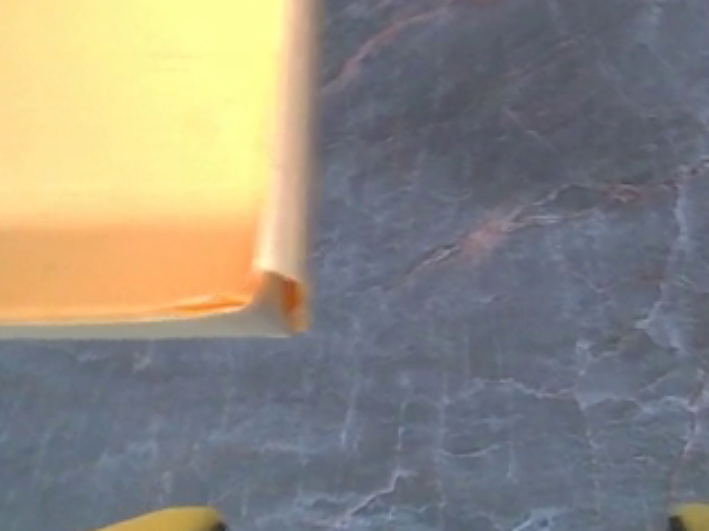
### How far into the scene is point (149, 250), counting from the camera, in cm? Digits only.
17.8

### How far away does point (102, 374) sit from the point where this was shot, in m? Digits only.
0.369

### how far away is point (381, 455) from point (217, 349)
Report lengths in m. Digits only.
0.094

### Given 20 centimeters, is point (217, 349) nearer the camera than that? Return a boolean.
false

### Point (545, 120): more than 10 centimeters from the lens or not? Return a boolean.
true

